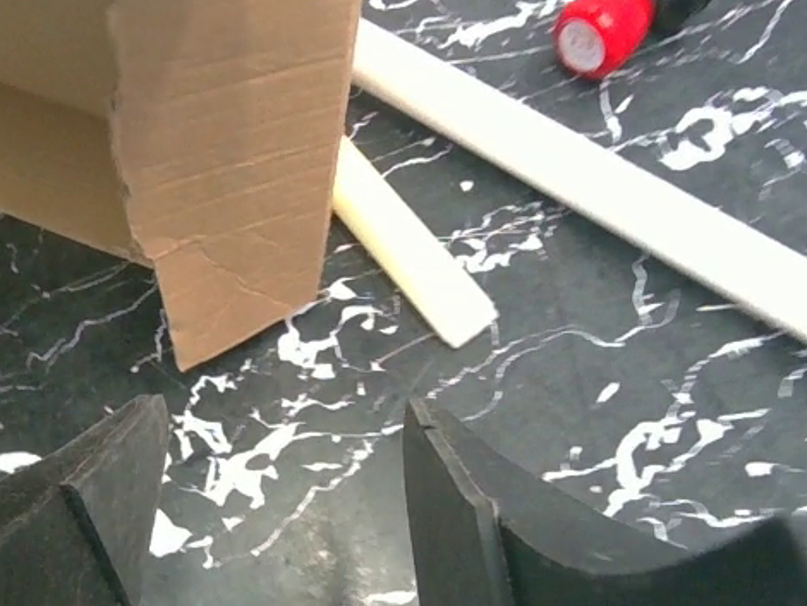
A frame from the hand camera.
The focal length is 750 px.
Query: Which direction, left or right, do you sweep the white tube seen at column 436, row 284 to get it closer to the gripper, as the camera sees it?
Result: left
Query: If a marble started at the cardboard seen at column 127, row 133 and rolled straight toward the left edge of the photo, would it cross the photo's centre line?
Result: no
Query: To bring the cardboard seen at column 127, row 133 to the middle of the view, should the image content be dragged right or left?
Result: right
